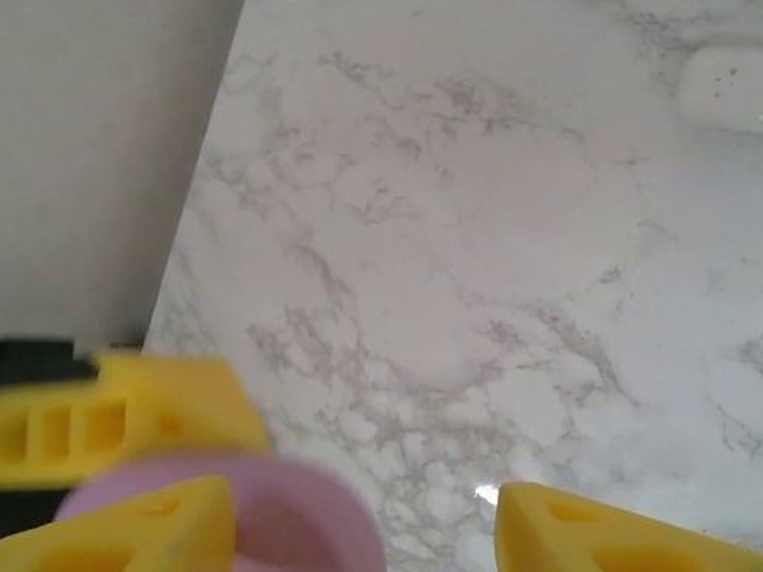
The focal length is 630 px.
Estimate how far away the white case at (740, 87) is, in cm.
34.1
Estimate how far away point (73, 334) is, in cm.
70.7
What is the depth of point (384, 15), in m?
0.529
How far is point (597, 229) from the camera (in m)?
0.393
